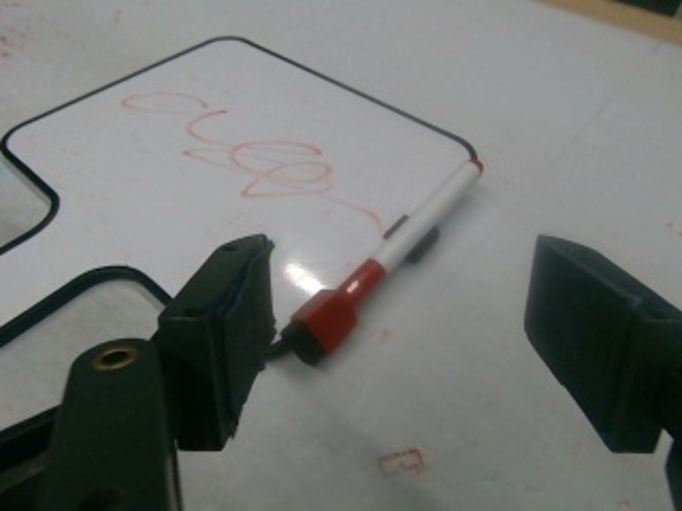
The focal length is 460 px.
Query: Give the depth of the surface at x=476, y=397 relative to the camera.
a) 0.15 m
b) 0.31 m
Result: a
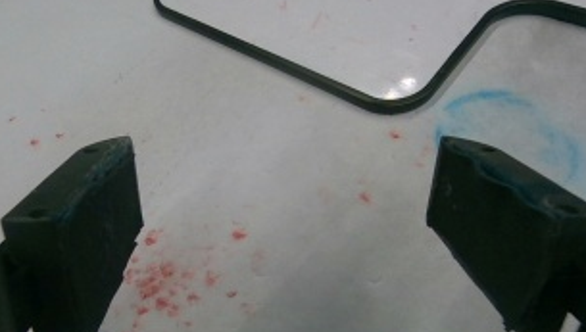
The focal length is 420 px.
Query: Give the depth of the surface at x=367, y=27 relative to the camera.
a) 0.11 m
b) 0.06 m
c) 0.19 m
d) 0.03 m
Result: c
